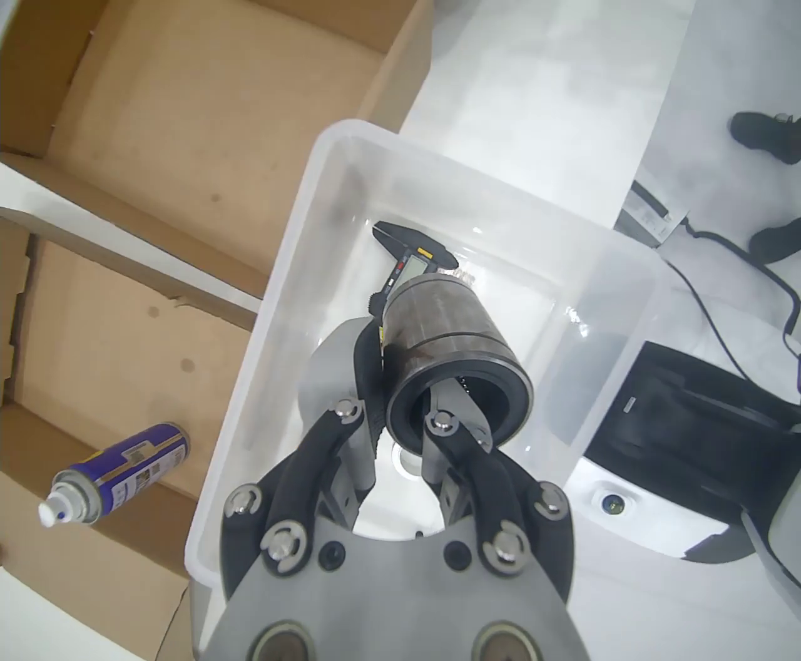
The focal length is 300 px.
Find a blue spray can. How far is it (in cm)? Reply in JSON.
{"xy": [117, 467], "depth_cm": 21.1}
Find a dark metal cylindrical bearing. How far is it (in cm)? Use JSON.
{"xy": [448, 332], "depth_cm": 11.2}
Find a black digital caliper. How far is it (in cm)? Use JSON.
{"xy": [405, 256], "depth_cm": 23.2}
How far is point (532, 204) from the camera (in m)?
0.148
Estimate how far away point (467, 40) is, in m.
0.222
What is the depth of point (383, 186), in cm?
22.1
